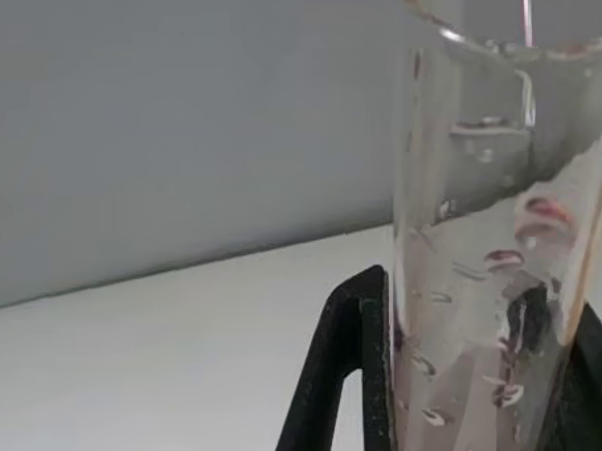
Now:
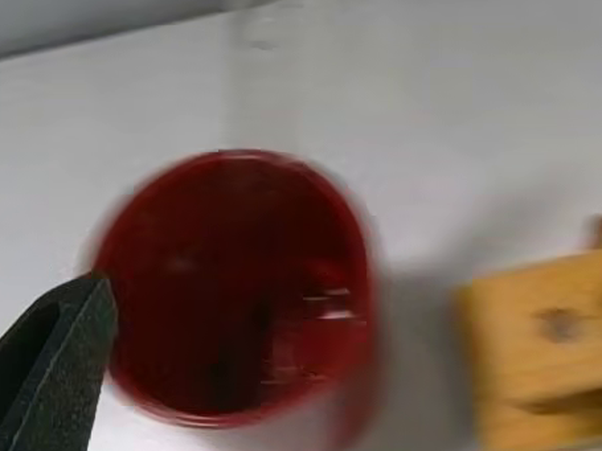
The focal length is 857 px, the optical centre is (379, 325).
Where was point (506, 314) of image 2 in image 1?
out of view
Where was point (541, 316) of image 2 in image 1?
out of view
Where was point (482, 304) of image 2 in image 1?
out of view
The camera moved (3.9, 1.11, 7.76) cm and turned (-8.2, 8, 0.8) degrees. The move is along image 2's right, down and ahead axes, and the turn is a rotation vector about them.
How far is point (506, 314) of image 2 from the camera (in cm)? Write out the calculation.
In image 1: out of view, so can't triangulate
Estimated depth ≈ 21.9 cm
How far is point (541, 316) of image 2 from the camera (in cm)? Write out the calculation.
In image 1: out of view, so can't triangulate
Estimated depth ≈ 21.8 cm
